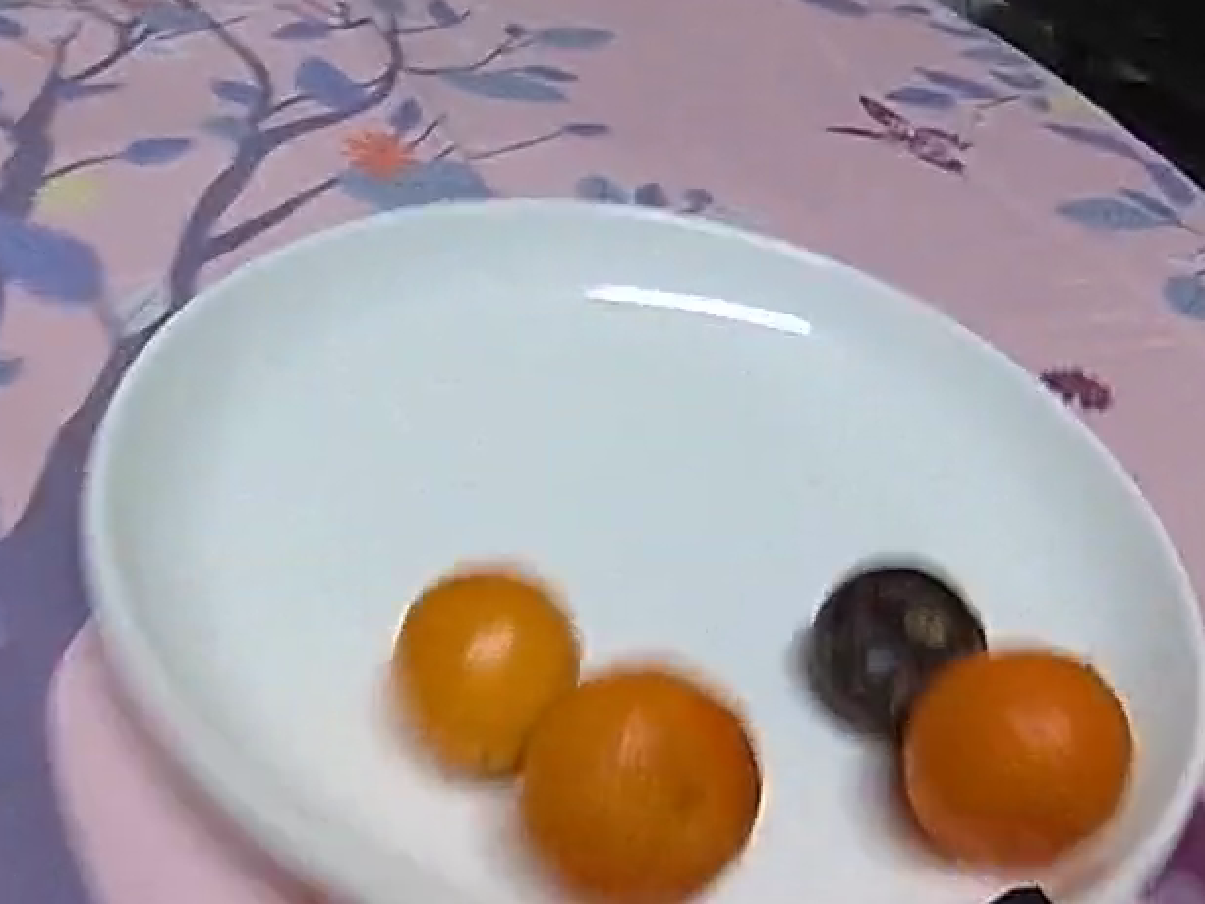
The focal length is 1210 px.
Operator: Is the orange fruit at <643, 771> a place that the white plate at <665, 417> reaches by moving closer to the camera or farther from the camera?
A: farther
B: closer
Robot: B: closer
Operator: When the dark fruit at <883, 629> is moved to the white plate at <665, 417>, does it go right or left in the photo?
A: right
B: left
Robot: B: left
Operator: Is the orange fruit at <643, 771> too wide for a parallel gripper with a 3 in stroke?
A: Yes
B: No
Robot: B: No
